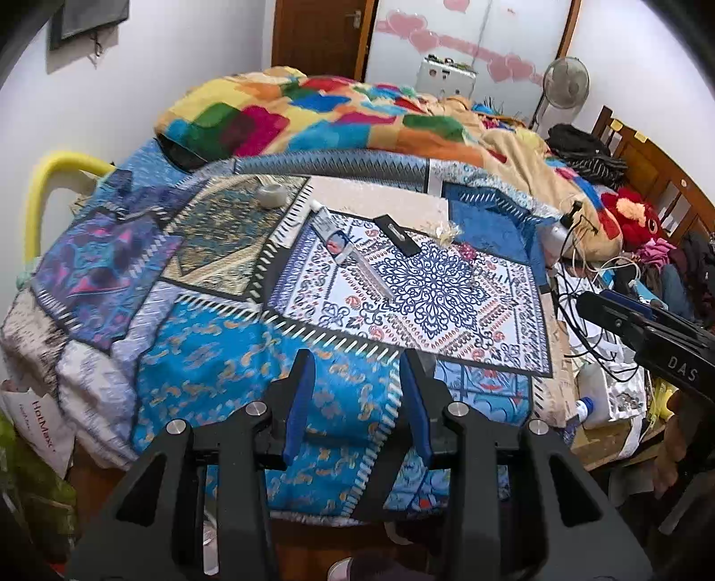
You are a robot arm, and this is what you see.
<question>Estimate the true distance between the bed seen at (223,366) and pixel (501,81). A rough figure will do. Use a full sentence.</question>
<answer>Measured point to point, the bed seen at (223,366) and pixel (501,81) are 235 cm apart.</answer>
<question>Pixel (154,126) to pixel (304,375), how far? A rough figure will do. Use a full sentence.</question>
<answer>As the crow flies, pixel (154,126) to pixel (304,375) is 79 cm.</answer>
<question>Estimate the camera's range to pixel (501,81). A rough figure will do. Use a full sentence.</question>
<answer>The camera sees pixel (501,81) at a depth of 141 cm.</answer>
